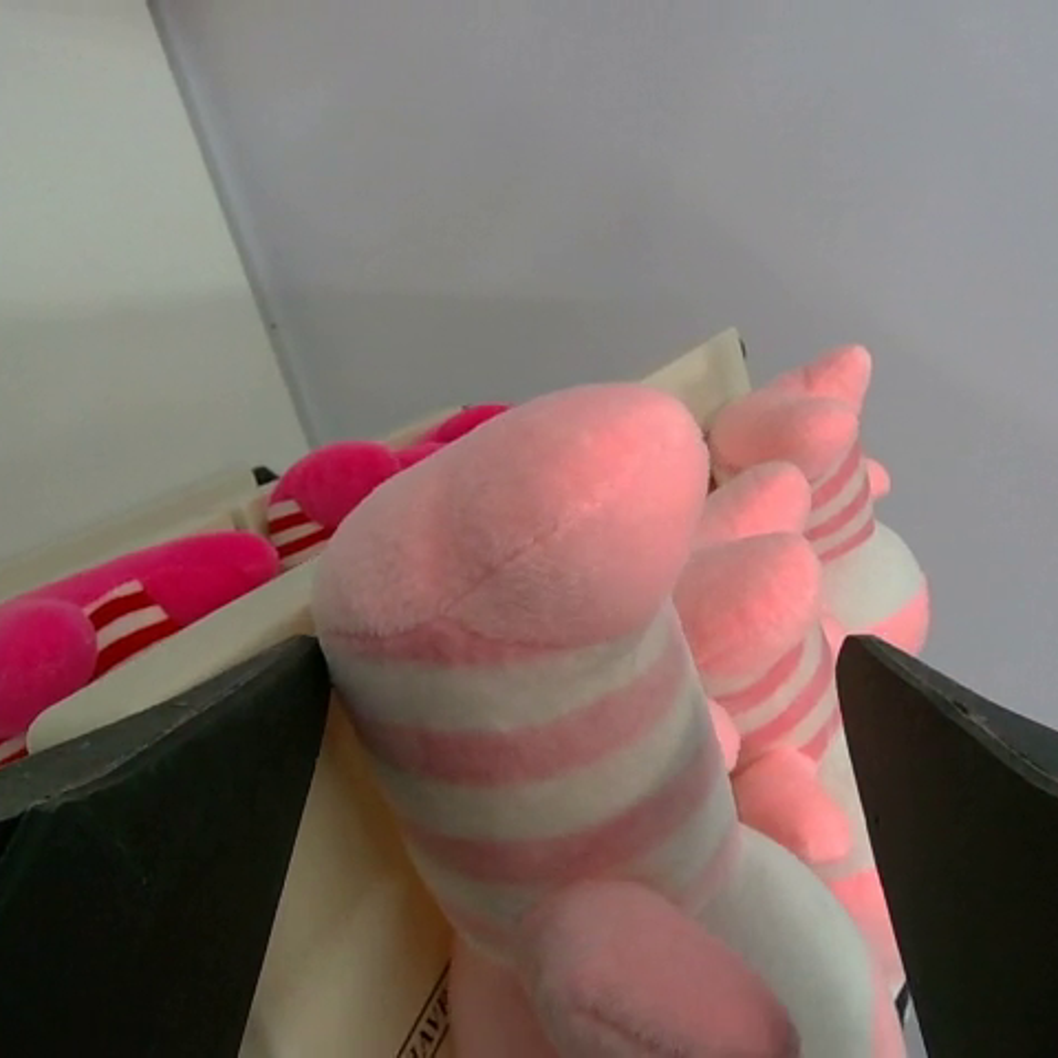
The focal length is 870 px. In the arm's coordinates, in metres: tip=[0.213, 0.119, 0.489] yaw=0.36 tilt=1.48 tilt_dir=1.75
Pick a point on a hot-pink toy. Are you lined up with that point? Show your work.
Hot-pink toy: at (36, 649)
Where the gripper would land, going straight down: (579, 653)
Offset right in the picture ≈ 0.010 m, after correcting for the viewing angle (in raw pixels, the point is left of the landing spot)
Offset up in the picture ≈ 0.033 m
Picture right, in the arm's axes = (cos(yaw), sin(yaw)) = (cos(0.36), sin(0.36)) = (0.936, 0.352)
Picture up, in the arm's axes = (-sin(yaw), cos(yaw)) = (-0.352, 0.936)
Move = offset right * picture right + offset up * picture up = 0.010 * (0.936, 0.352) + 0.033 * (-0.352, 0.936) = (-0.002, 0.034) m
New position = tip + move = (0.213, 0.119) + (-0.002, 0.034) = (0.211, 0.153) m
Length of the move = sqrt((-0.002)^2 + 0.034^2) = 0.034 m
Lined up (within 0.02 m)? 0.034 >= 0.02, so no
